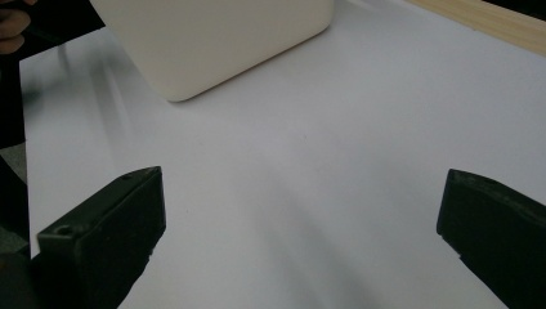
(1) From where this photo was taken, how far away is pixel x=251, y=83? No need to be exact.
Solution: Estimated at 33 centimeters.
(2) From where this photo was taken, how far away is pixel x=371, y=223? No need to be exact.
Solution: Estimated at 21 centimeters.
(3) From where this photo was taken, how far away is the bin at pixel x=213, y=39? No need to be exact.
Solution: Estimated at 28 centimeters.
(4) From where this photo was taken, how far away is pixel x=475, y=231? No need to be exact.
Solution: Estimated at 7 centimeters.
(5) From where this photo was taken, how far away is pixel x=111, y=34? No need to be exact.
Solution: Estimated at 45 centimeters.
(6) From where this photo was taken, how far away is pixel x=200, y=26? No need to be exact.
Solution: Estimated at 26 centimeters.
